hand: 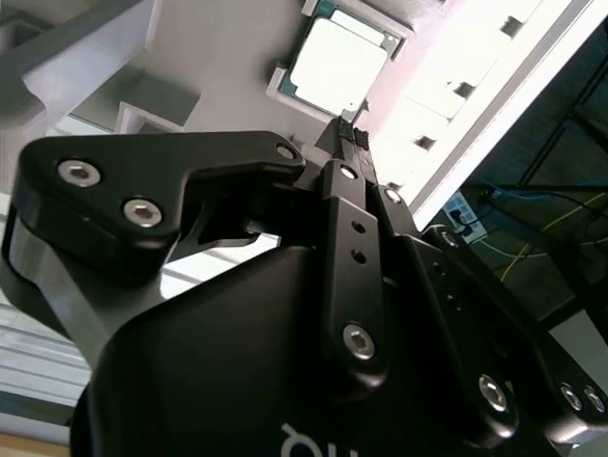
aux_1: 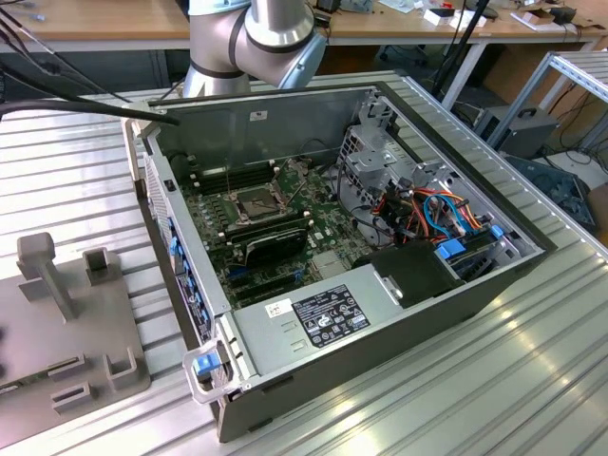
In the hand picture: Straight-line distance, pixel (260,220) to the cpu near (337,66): thirteen centimetres.
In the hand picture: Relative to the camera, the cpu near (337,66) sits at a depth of twenty-one centimetres.
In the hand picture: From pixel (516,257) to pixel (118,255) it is one hundred fifty-six centimetres.
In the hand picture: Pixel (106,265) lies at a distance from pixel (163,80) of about nineteen centimetres.
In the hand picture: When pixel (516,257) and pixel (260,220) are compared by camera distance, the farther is pixel (516,257).
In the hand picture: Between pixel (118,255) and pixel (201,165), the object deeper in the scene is pixel (201,165).
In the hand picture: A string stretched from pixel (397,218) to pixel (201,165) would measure six centimetres.
